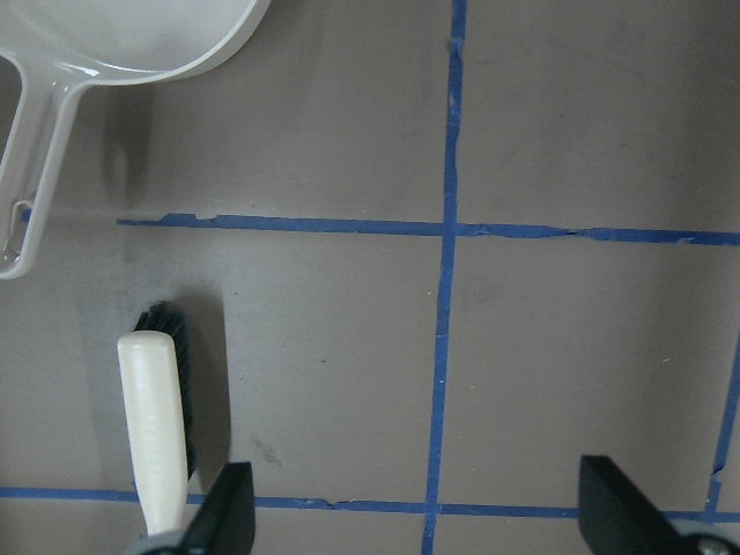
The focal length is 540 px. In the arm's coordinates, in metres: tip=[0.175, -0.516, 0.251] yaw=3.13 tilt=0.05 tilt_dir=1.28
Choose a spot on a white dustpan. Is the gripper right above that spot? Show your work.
White dustpan: at (67, 46)
Going straight down, the gripper lands at: (393, 298)
Offset right in the picture ≈ -0.228 m
Offset up in the picture ≈ 0.187 m
Picture right, in the arm's axes = (cos(yaw), sin(yaw)) = (cos(3.13), sin(3.13)) = (-1.000, 0.012)
Picture up, in the arm's axes = (-sin(yaw), cos(yaw)) = (-0.012, -1.000)
Move = offset right * picture right + offset up * picture up = -0.228 * (-1.000, 0.012) + 0.187 * (-0.012, -1.000) = (0.226, -0.190) m
Target = tip + move = (0.175, -0.516) + (0.226, -0.190) = (0.401, -0.706) m
Distance to move = sqrt(0.226^2 + (-0.190)^2) = 0.295 m
Lined up (within 0.02 m)? 0.295 >= 0.02, so no
